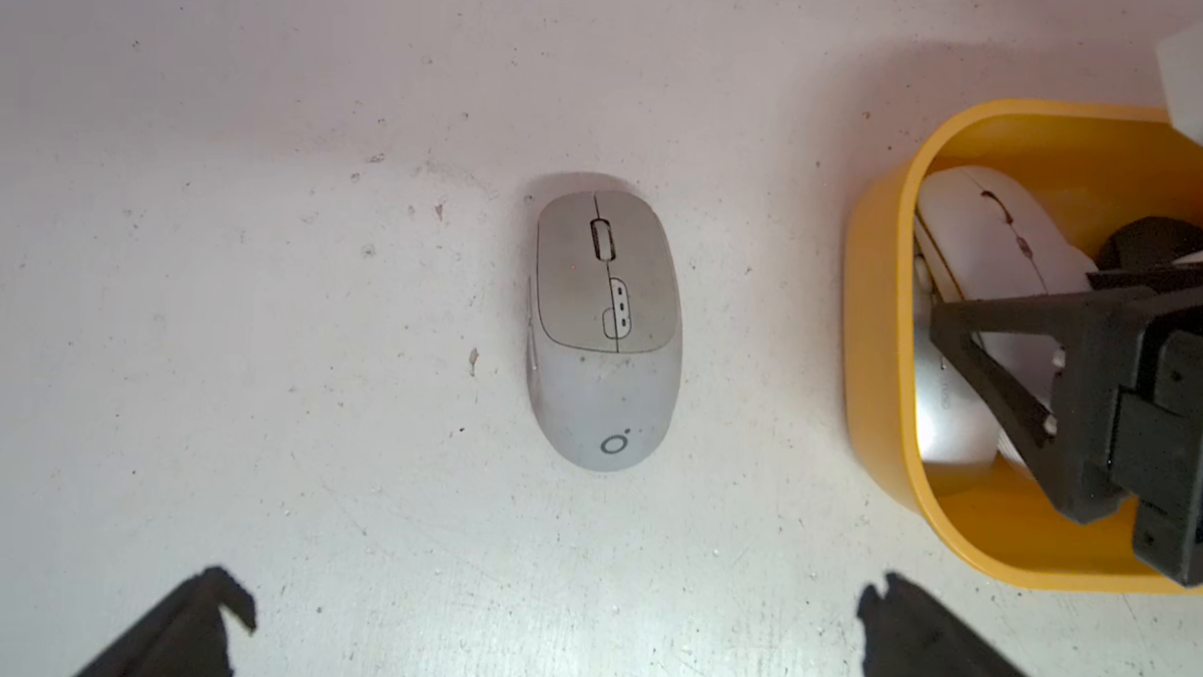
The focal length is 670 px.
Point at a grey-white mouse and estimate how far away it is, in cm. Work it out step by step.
Position in the image: (606, 318)
Opposite edges: (530, 330), (680, 330)
Apparent size = 680 - 530 = 150 px
Actual size ≈ 6.0 cm
Depth = focal length × actual size / apparent size = 670 × 6.0 / 150 = 26.8 cm
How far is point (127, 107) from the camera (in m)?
0.292
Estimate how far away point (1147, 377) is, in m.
0.194
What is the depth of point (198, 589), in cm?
9.2
